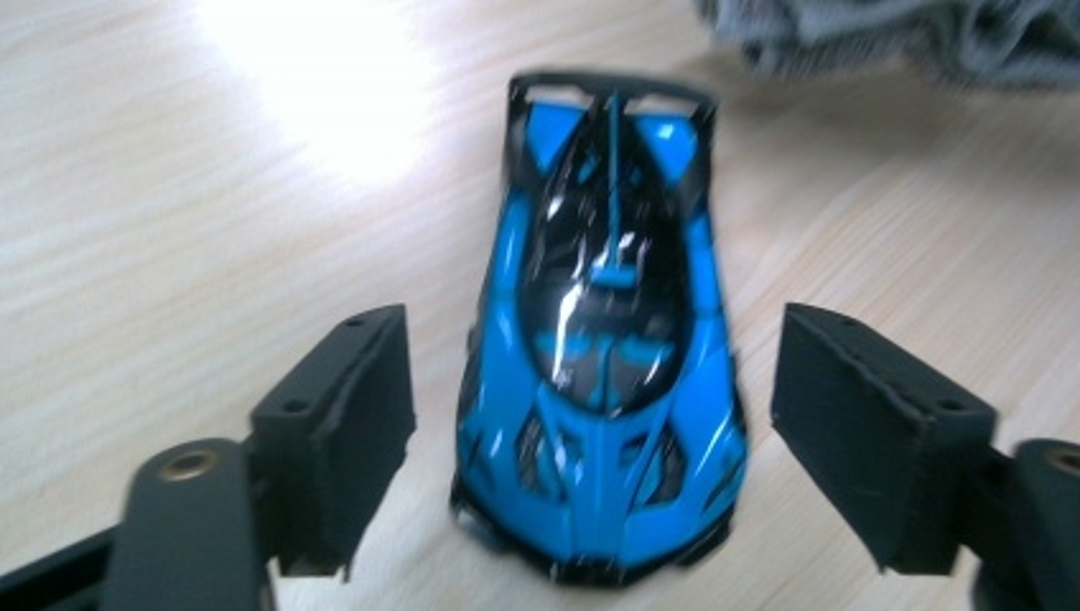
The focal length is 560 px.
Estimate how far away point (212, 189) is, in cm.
18.7
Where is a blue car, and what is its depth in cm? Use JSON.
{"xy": [602, 426], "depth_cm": 12.2}
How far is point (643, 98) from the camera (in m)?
0.176
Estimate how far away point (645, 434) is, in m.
0.122
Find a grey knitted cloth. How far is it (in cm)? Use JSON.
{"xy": [992, 44], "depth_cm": 16.9}
